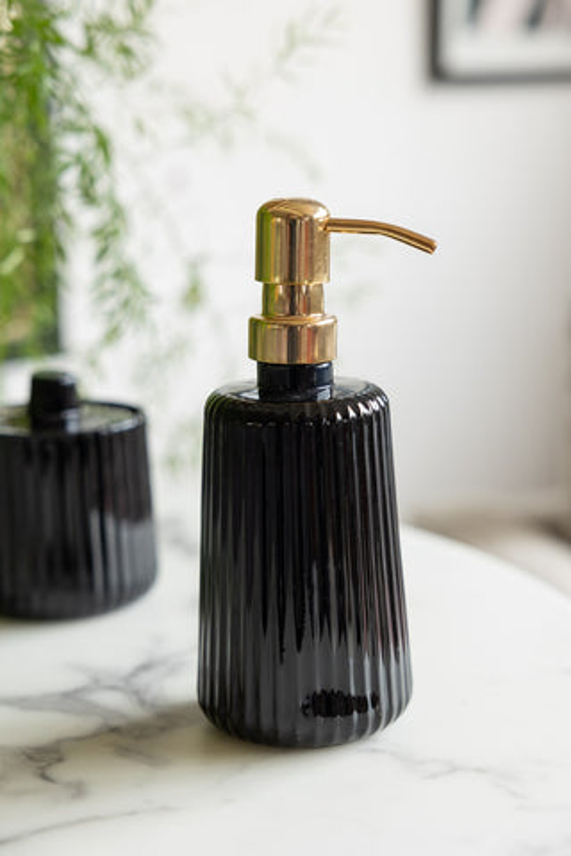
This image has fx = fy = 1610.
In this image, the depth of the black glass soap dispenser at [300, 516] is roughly 55.4cm.
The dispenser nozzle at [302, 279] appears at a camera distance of 54.9cm.
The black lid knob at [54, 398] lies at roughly 69.2cm from the camera.
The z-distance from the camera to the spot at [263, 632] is 56.5cm.
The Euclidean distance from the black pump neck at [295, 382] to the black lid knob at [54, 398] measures 16.6cm.
